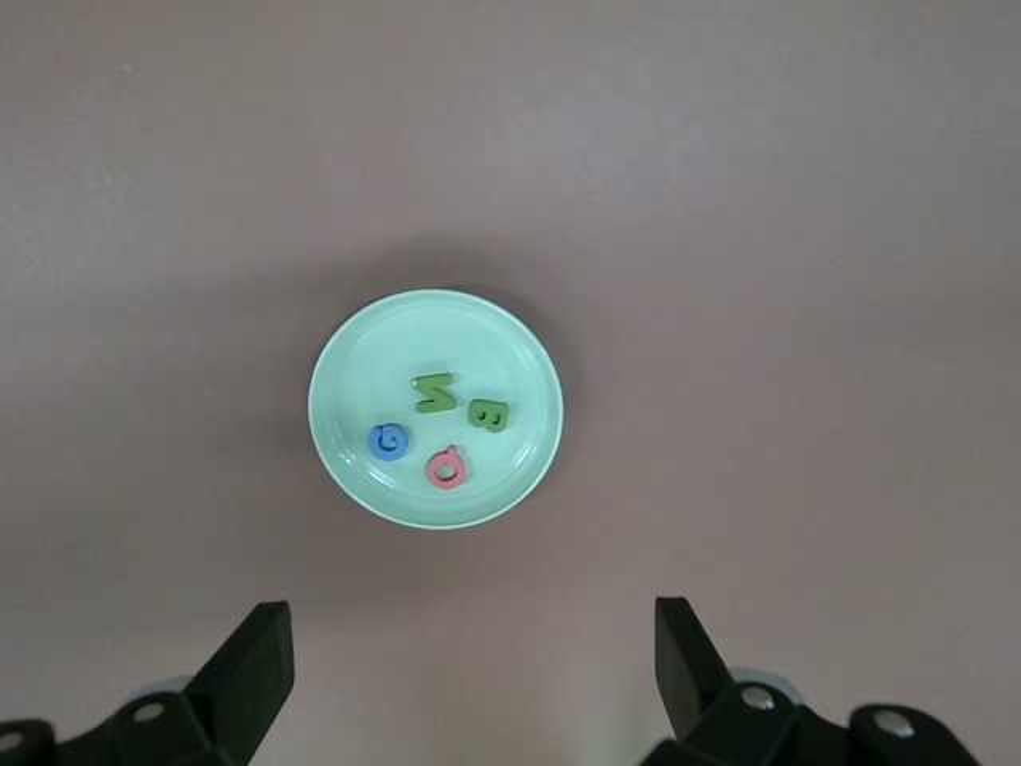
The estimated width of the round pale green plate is 7.8 inches.
